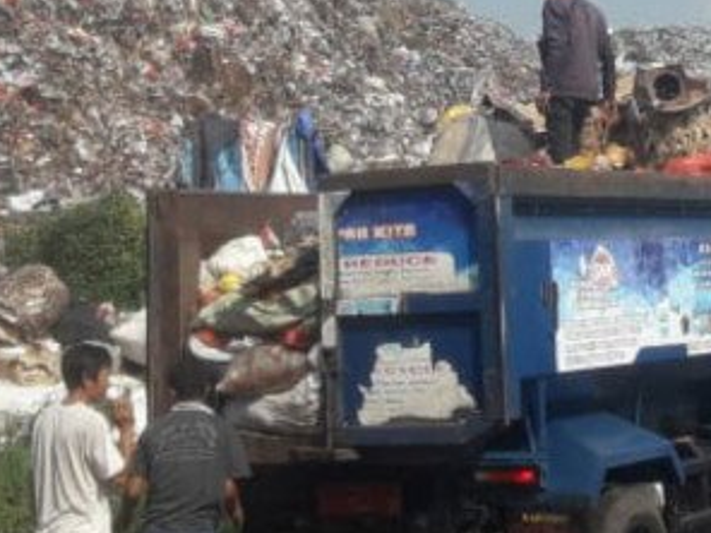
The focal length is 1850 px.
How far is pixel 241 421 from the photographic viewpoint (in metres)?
8.07

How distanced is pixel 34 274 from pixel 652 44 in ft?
92.7

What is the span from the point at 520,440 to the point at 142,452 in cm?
158

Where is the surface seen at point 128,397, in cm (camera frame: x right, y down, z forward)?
(-128, 74, 1045)

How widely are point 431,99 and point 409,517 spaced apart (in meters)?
16.2

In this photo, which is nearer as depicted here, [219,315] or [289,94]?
[219,315]

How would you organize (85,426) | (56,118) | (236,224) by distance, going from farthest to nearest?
(56,118), (236,224), (85,426)

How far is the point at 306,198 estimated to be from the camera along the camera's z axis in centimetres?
936

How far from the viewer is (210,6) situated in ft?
73.9

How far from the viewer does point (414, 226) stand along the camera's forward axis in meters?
7.72

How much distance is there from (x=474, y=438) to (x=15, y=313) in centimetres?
645

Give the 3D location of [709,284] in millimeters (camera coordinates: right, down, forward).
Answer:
(1756, 85, 9334)

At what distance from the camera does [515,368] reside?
7.52m

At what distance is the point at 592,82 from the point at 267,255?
3232mm

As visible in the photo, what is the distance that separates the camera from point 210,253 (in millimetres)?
8813

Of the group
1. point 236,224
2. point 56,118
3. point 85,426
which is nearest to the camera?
point 85,426

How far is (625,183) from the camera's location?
842 centimetres

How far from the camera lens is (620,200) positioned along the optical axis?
844cm

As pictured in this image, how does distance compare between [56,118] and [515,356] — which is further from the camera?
[56,118]

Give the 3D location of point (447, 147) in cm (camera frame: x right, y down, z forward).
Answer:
(55, -71, 1103)

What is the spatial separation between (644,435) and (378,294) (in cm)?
145

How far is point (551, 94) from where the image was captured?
37.0 feet

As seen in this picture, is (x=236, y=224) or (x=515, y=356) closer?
(x=515, y=356)
